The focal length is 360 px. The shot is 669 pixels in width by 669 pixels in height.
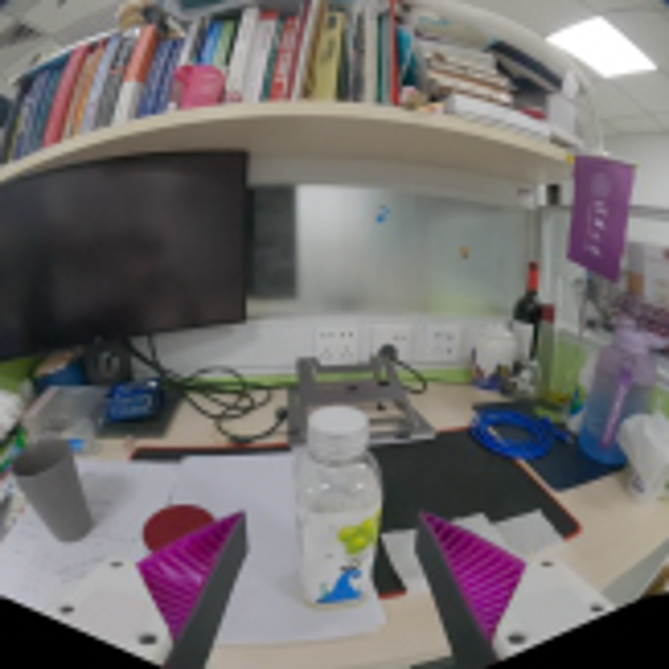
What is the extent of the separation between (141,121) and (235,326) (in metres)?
0.432

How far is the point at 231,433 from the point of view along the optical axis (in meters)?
0.551

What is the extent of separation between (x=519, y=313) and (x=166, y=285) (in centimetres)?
71.7

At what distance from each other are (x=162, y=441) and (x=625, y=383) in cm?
72.0

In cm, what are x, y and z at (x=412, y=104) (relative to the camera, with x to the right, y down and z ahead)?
(11.1, -33.3, 42.6)

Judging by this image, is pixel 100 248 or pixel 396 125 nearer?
pixel 396 125

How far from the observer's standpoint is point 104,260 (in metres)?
0.500

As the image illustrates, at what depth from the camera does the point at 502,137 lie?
1.456 feet

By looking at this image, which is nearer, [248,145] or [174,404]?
[248,145]

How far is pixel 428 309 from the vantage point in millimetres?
773

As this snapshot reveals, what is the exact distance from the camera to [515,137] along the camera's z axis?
446 mm

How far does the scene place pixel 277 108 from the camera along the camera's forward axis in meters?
0.403

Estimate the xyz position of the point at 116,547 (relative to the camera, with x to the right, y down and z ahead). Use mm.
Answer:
(-233, 220, 277)

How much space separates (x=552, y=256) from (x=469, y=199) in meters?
0.234

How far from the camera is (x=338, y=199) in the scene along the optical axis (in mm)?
685

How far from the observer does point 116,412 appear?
1.745 feet

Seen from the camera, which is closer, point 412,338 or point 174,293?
point 174,293
